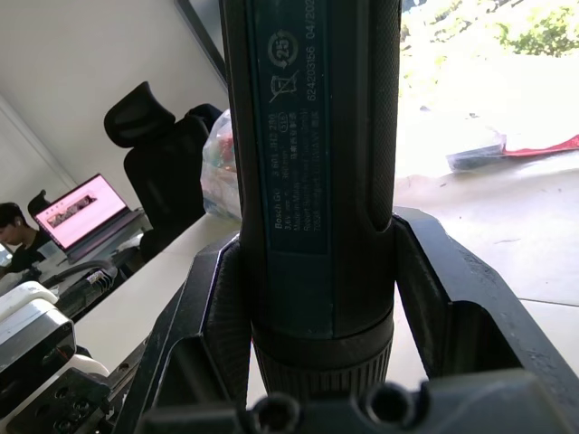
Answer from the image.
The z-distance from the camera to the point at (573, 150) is 0.336 meters.
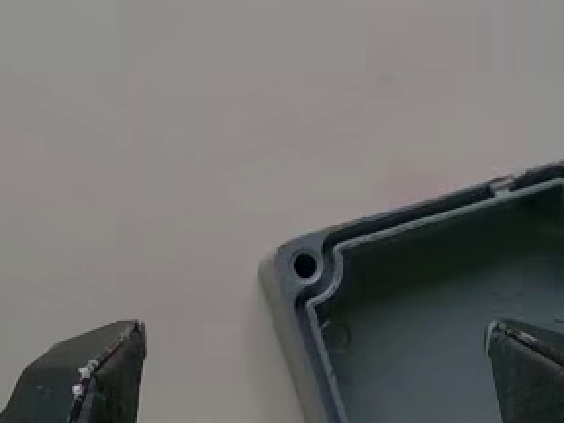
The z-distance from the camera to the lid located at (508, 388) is 0.098 meters.
